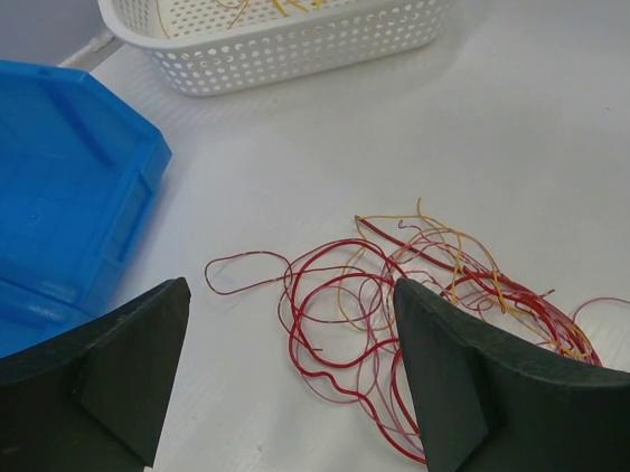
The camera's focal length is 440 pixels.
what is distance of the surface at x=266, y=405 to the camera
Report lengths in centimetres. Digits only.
30.6
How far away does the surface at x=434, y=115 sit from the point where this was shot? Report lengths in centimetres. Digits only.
41.2
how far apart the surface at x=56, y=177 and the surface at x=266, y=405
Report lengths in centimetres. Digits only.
28.3
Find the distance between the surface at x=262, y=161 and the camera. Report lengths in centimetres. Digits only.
39.9
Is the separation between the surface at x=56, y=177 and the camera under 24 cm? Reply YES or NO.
NO
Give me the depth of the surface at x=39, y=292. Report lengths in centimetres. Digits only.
27.0
